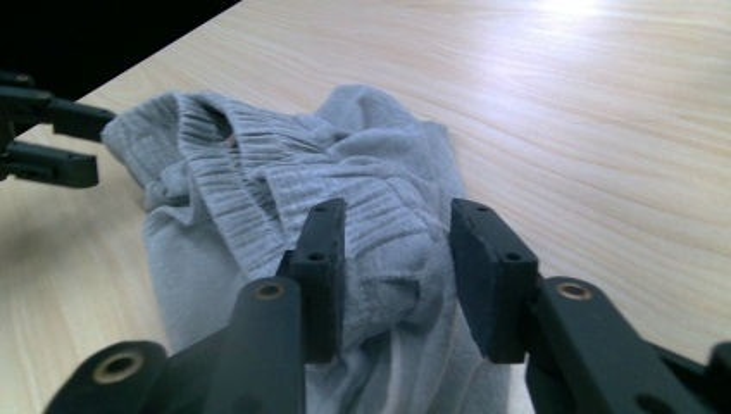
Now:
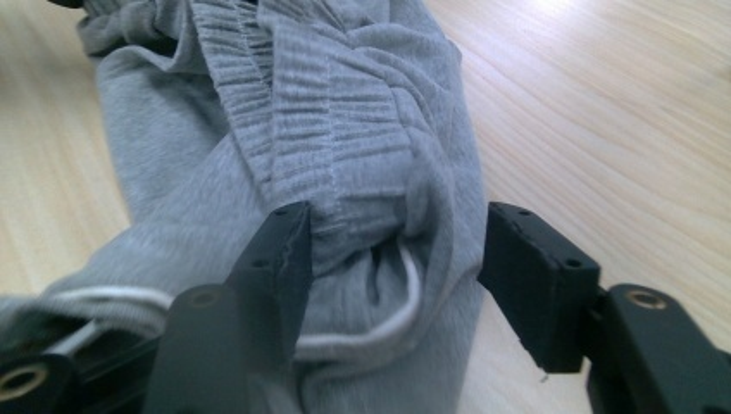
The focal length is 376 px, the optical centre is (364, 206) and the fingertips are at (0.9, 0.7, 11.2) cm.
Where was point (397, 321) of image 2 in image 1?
out of view
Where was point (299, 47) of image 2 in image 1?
[292, 180]
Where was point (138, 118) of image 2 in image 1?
[174, 266]
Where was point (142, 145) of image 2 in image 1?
[179, 292]
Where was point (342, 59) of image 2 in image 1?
[332, 174]
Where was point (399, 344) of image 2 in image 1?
out of view
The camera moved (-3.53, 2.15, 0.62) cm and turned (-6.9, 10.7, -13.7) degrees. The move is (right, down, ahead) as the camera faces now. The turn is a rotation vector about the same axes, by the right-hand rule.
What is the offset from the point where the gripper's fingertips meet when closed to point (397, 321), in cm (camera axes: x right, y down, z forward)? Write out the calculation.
Same point in image 1: out of view, so can't triangulate
Estimated depth ≈ 10.2 cm
Right of the camera = (x - centre x) × depth / focal length = (397 - 364) × 10.2 / 376 = 0.9 cm
Down from the camera = (y - centre y) × depth / focal length = (321 - 206) × 10.2 / 376 = 3.1 cm
Offset = (right, down, depth) - fingertips = (0.9, 3.1, 10.2) - (0.9, 0.7, 11.2) = (0.0, 2.4, -1.0) cm
Between the fingers? no
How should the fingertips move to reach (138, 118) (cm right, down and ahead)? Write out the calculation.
Same point in image 1: (174, 266)
Lens distortion: small
Corrected for the turn = (174, 266) rotated by (6.9, -10.7, 13.7) degrees = (73, 164)
Disparity in x = 73 - 138 = -65 px
Pixels from centre = 73 - 364 = -291 px
Depth = (focal length × move right - pixels from centre × move ahead) / disparity = (376 × (-3.53) - (-291) × 0.62) / (-65) = (-1327.28 - (-180.42)) / (-65) = -1146.86 / (-65) = 17.6 cm
Right of the camera = (x - centre x) × depth / focal length = (138 - 364) × 17.6 / 376 = -10.6 cm
Down from the camera = (y - centre y) × depth / focal length = (118 - 206) × 17.6 / 376 = -4.1 cm
Offset = (right, down, depth) - fingertips = (-10.6, -4.1, 17.6) - (0.9, 0.7, 11.2) = (-11.5, -4.8, 6.4) cm
Between the fingers? no
